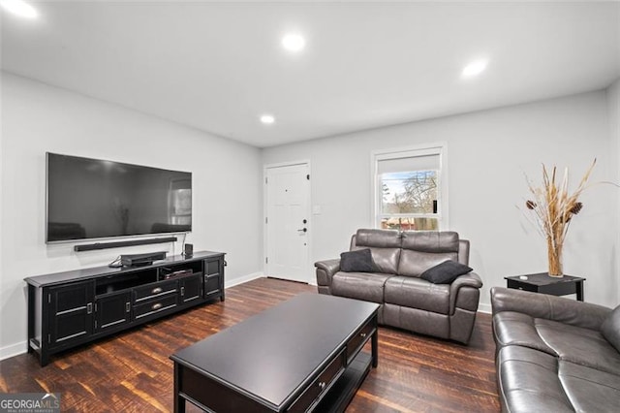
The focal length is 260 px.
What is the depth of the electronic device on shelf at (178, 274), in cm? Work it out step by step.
Edge pixels: (163, 276), (192, 271)
Actual size ≈ 36.7 cm
Apparent size = √((192 - 163)² + (276 - 271)²) = 29 px
Depth = focal length · actual size / apparent size = 260 · 36.7 / 29 = 329.0 cm
